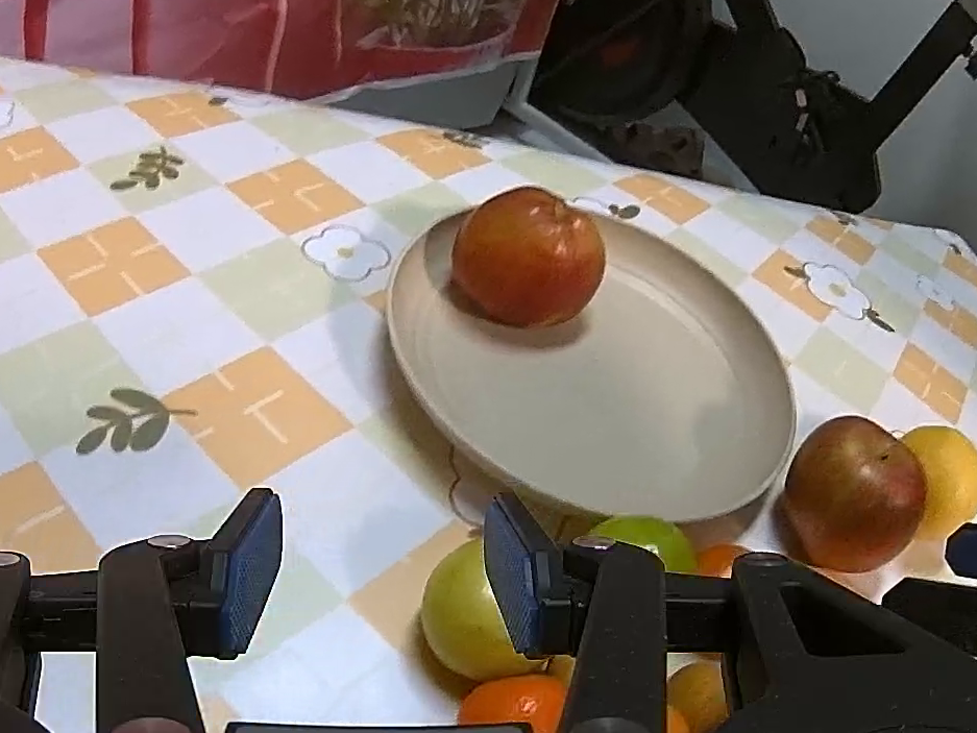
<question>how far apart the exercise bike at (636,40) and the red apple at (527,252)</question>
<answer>117 cm</answer>
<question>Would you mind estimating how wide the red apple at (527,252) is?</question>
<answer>7 cm</answer>
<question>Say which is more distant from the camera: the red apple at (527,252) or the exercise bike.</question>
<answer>the exercise bike</answer>
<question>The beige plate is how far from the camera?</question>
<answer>35 cm</answer>
